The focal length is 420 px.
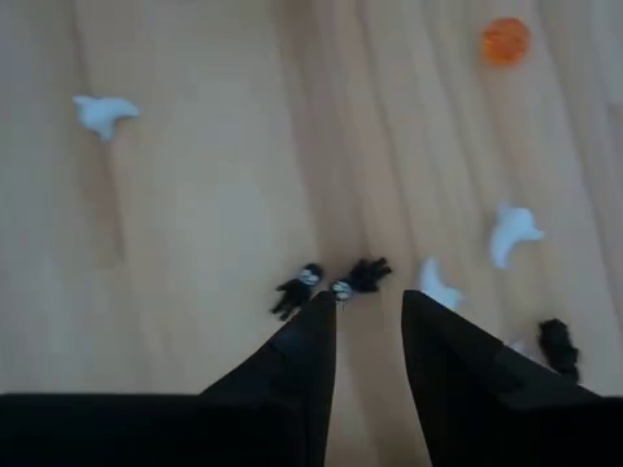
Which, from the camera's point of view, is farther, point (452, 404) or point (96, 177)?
point (96, 177)

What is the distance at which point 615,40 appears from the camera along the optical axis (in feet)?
0.699

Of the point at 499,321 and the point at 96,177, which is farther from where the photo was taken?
the point at 96,177

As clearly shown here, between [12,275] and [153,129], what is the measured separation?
122mm

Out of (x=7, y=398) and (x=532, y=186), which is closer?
(x=7, y=398)

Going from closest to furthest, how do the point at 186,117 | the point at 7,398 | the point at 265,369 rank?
the point at 7,398
the point at 265,369
the point at 186,117

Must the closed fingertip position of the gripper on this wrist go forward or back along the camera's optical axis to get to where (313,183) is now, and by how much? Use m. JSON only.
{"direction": "forward", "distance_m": 0.123}

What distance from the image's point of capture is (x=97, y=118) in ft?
0.797

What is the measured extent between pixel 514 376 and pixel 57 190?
0.266 m

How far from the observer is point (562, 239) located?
8.40 inches

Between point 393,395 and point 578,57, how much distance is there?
20.3cm

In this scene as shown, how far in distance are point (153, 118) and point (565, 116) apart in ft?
0.741

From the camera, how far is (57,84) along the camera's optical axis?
254 mm

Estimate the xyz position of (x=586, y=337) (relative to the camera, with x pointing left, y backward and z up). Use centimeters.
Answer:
(-14.1, -21.0, -5.4)

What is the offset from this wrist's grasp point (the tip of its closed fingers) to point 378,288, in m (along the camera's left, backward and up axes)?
(-0.021, -0.112, -0.010)

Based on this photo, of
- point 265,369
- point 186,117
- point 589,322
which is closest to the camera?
point 265,369

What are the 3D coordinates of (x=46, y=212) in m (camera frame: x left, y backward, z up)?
(0.156, -0.252, 0.013)

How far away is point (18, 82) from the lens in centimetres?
25.8

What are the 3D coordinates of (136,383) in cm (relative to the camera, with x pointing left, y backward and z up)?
(9.9, -24.1, -8.5)

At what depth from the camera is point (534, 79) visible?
0.715ft

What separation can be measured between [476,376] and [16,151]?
28.9 centimetres

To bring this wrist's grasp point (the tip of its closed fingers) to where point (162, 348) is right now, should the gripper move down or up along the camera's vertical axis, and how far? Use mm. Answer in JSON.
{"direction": "down", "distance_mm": 46}

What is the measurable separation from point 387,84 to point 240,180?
0.316 ft

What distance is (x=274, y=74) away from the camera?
0.776ft

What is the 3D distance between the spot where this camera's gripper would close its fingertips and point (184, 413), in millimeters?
78

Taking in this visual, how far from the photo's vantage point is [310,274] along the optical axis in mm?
221

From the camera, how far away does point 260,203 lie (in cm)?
23.5
